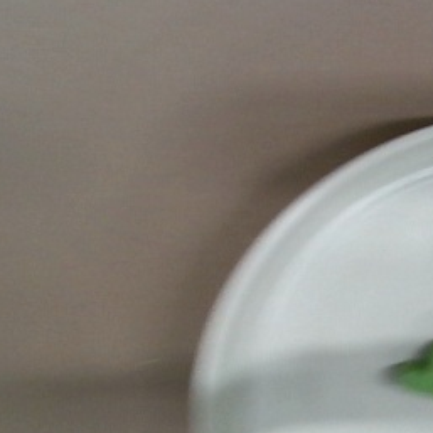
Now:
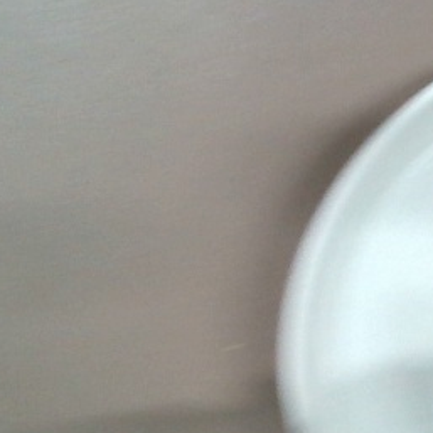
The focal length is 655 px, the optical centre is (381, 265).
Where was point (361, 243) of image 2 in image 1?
[284, 284]
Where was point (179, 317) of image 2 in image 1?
[99, 330]
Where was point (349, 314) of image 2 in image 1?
[266, 346]
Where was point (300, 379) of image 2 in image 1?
[213, 405]
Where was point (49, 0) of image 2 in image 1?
out of view
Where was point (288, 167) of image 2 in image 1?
[222, 202]
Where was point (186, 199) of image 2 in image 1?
[117, 221]
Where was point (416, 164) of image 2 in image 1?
[344, 216]
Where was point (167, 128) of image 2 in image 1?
[105, 152]
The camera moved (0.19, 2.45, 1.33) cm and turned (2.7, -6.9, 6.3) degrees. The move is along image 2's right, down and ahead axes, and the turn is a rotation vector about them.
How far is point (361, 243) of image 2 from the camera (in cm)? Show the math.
In image 1: (284, 284)
Lens distortion: small
Corrected for the turn = (284, 284) rotated by (-2.7, 6.9, -6.3) degrees = (368, 321)
Parallax in y = 321 − 243 = 78 px
Pixels from centre = 321 − 265 = 56 px
Depth = (focal length × move down − pixels from centre × move ahead) ÷ parallax = (655 × 2.45 − 56 × 1.33) ÷ 78 = (1604.75 − 74.48) ÷ 78 = 1530.27 ÷ 78 = 19.6 cm
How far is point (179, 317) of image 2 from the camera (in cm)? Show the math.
In image 1: (99, 330)
Lens distortion: small
Corrected for the turn = (99, 330) rotated by (-2.7, 6.9, -6.3) degrees = (197, 383)
Parallax in y = 383 − 317 = 66 px
Pixels from centre = 383 − 265 = 118 px
Depth = (focal length × move down − pixels from centre × move ahead) ÷ parallax = (655 × 2.45 − 118 × 1.33) ÷ 66 = (1604.75 − 156.94) ÷ 66 = 1447.81 ÷ 66 = 21.9 cm
